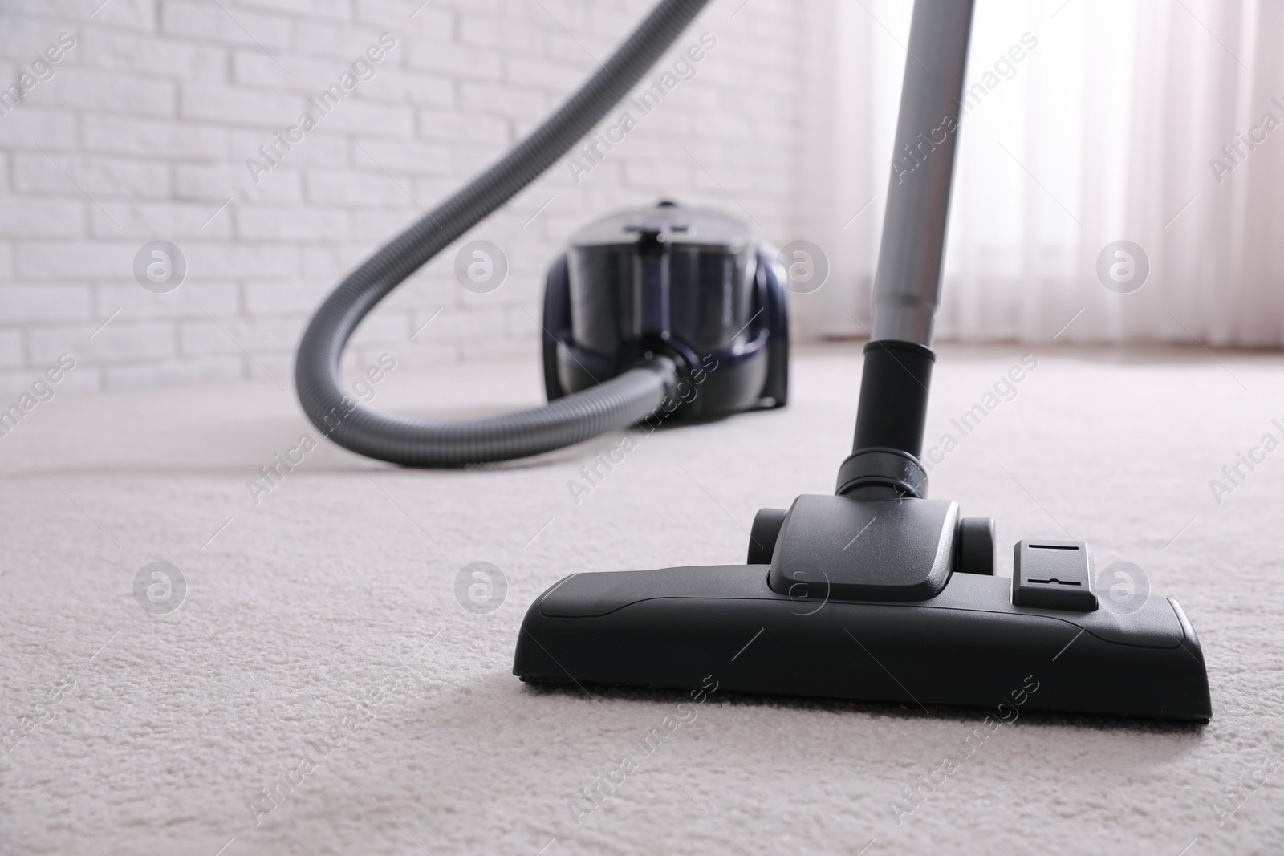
| distance between the navy blue vacuum body at (669, 310) and the vacuum cleaner head at (872, 618) | 0.9 m |
| farther of the grey plastic latch at (1053, 575) and the navy blue vacuum body at (669, 310) | the navy blue vacuum body |
| dist the grey plastic latch at (1053, 575) to the black nozzle at (890, 423) | 0.1 m |
| larger camera distance the vacuum cleaner head at (872, 618) or the point at (290, 58) | the point at (290, 58) |
| closest between the point at (38, 116) and the black nozzle at (890, 423) | the black nozzle at (890, 423) |
| direct distance the point at (585, 649)–the point at (290, 58) | 1.8 m |
